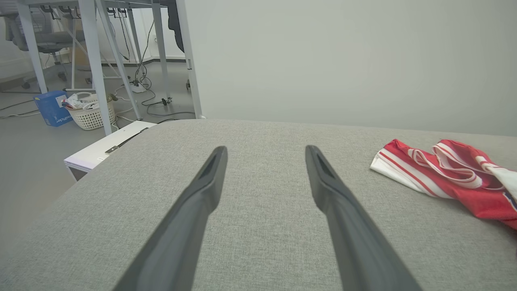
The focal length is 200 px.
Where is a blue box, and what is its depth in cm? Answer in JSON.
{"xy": [51, 108], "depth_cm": 116.1}
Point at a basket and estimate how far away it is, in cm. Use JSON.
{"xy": [87, 117], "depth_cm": 113.3}
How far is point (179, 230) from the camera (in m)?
0.06
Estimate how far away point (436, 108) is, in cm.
61.4
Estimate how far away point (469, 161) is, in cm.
25.3
